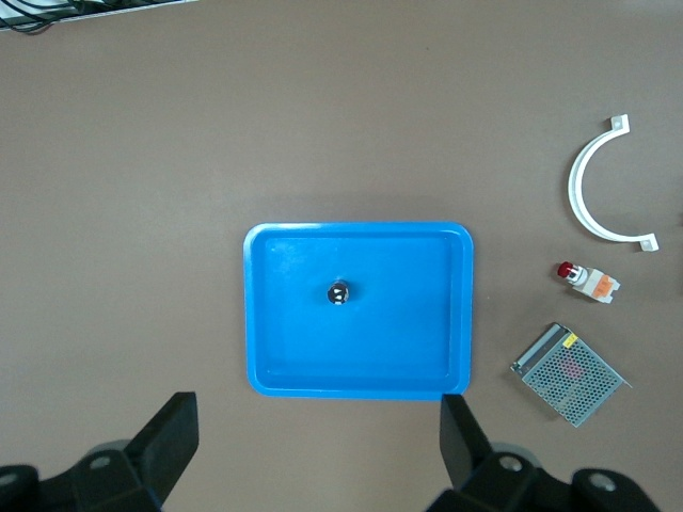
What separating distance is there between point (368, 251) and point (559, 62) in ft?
1.27

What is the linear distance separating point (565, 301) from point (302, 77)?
518 millimetres

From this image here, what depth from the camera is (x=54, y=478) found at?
106 millimetres

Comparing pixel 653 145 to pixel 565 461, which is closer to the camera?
pixel 653 145

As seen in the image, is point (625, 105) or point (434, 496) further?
point (434, 496)

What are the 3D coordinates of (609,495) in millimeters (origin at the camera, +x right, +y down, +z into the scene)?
(59, 52, 91)

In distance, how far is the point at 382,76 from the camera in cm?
60.8

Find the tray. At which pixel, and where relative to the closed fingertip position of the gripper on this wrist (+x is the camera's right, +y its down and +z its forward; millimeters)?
(404, 320), offset (102, 30, 471)

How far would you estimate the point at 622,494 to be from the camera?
9.1 centimetres

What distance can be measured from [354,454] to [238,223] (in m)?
0.41

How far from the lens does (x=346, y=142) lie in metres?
0.62

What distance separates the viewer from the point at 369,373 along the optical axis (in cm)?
64.6

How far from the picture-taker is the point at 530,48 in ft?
1.94

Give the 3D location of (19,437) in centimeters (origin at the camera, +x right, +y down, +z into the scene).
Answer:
(-55.0, 30.0, 69.5)

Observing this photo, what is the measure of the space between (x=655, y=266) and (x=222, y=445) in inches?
28.64

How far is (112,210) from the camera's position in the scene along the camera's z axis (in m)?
0.65

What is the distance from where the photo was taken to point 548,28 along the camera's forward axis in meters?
0.59
